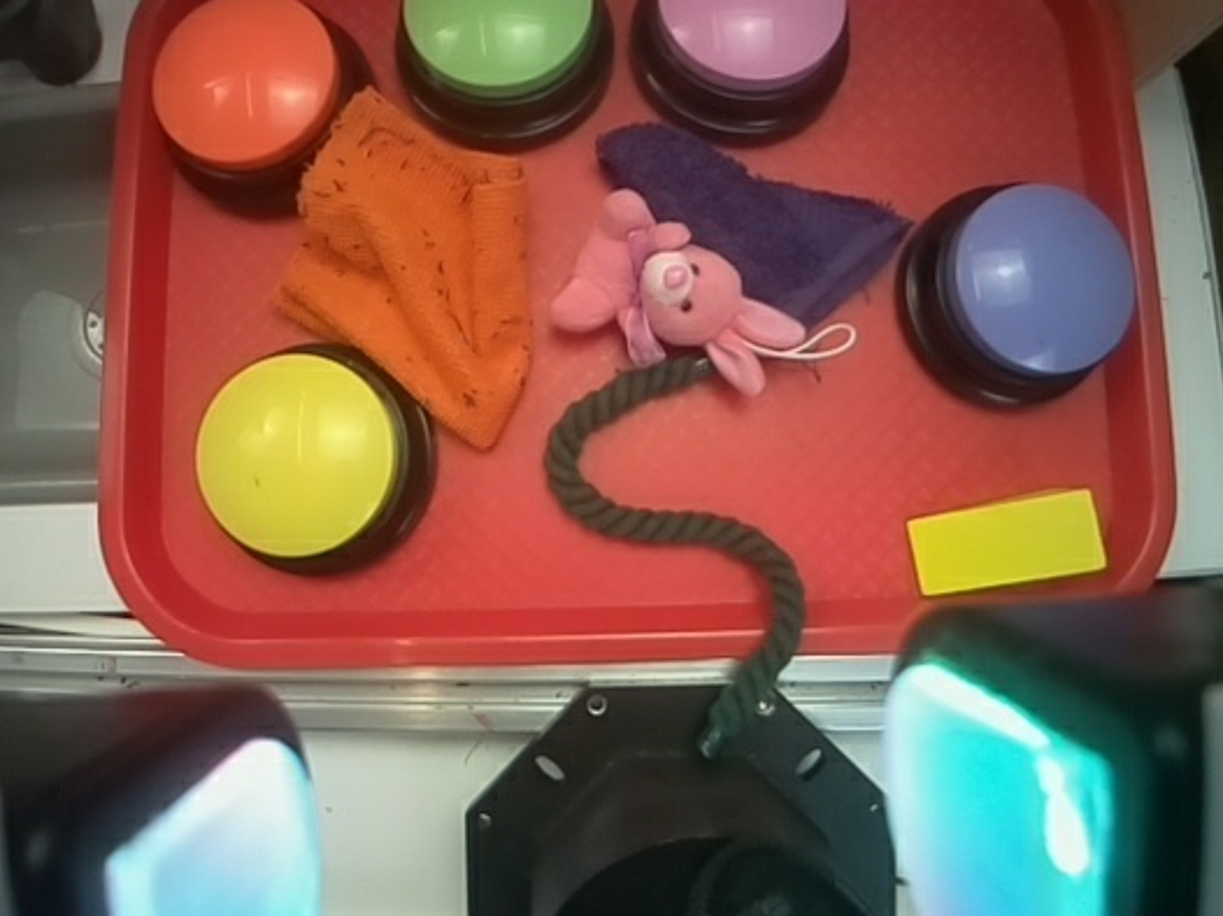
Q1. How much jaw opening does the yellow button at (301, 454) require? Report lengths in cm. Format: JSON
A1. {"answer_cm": 7.0}

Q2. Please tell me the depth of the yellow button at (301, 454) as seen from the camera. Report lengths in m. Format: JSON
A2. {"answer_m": 0.259}

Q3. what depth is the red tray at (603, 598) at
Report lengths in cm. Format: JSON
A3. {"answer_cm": 29.4}

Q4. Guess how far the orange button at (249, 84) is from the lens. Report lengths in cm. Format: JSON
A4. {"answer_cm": 27.1}

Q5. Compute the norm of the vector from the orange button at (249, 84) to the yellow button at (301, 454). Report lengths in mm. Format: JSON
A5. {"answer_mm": 138}

